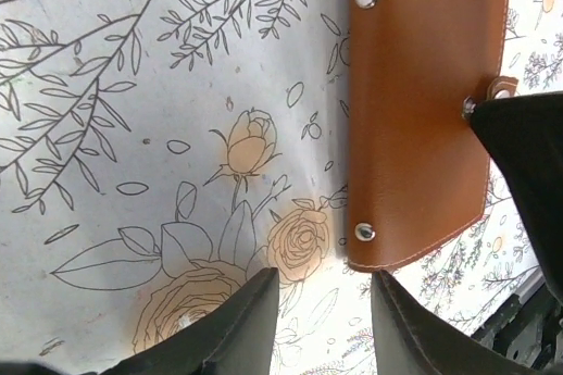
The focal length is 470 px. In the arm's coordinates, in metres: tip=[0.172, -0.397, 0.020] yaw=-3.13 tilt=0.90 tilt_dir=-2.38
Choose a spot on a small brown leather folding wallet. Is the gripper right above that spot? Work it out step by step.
Small brown leather folding wallet: at (429, 1)
Spot straight below the gripper: (297, 264)
Gap right in the picture: about 0.037 m
Gap up in the picture: about 0.084 m
Picture right, in the arm's axes = (cos(yaw), sin(yaw)) = (cos(-3.13), sin(-3.13)) = (-1.000, -0.012)
Picture up, in the arm's axes = (-sin(yaw), cos(yaw)) = (0.012, -1.000)
Move = gap right * picture right + gap up * picture up = 0.037 * (-1.000, -0.012) + 0.084 * (0.012, -1.000) = (-0.036, -0.084) m
Goal = tip + move = (0.172, -0.397) + (-0.036, -0.084) = (0.136, -0.481) m
Distance to move = sqrt((-0.036)^2 + (-0.084)^2) = 0.091 m
Lined up (within 0.02 m)? 0.091 >= 0.02, so no
